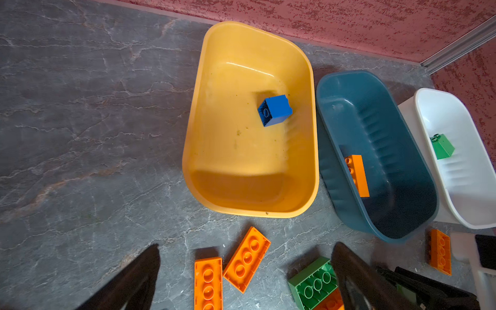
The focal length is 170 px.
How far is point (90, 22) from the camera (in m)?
0.257
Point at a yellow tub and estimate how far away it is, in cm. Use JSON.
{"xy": [250, 166], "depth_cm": 26.4}
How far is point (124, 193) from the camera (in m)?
0.212
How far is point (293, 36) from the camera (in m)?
0.393
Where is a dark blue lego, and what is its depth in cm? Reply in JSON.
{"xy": [274, 110], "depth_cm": 26.4}
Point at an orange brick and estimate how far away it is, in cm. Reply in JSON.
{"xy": [440, 240], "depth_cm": 32.1}
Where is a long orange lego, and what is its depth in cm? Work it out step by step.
Pixel: (243, 264)
Edges: (235, 252), (258, 266)
Apparent size = √((258 − 235)² + (266 − 252)²) = 27 px
Actual size ≈ 3.5 cm
Distance = focal length × actual size ÷ apparent size = 170 × 3.5 ÷ 27 = 22.0 cm
